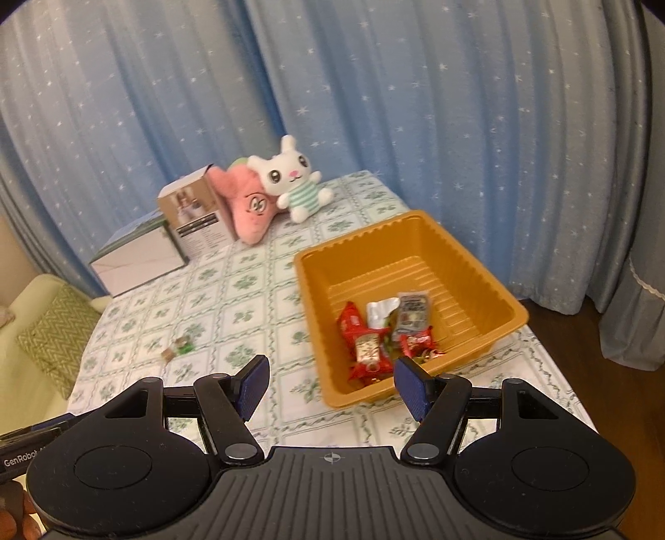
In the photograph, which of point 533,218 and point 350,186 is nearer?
point 350,186

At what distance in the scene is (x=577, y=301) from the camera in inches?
40.07

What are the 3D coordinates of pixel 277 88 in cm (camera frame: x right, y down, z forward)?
(-14.0, -52.3, 68.9)

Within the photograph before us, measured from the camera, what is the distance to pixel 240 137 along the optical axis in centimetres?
76.7

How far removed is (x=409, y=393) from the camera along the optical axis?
4.22 inches

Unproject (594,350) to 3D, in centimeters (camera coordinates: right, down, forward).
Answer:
(109.4, 26.1, 92.7)

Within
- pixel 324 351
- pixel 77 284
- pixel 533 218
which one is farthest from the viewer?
pixel 77 284

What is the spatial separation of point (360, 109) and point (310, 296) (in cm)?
65.3

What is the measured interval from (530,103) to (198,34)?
38.43 inches

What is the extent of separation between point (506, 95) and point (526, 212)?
1.440 feet

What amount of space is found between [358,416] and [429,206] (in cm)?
81.4

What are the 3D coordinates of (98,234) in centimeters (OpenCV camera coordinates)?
(-104.3, -24.0, 110.2)

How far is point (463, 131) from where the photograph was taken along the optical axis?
758 millimetres

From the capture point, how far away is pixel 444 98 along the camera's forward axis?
2.342ft

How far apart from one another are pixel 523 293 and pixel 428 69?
1.002m

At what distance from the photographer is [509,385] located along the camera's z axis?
79 mm

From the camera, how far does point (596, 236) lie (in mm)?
812

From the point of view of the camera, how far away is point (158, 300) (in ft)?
2.079

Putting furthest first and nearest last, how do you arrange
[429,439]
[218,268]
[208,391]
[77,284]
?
[77,284]
[218,268]
[208,391]
[429,439]

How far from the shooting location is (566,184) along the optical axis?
79.4 centimetres

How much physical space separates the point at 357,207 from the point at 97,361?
679 mm

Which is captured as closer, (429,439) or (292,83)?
(429,439)

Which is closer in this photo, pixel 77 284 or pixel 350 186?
pixel 350 186
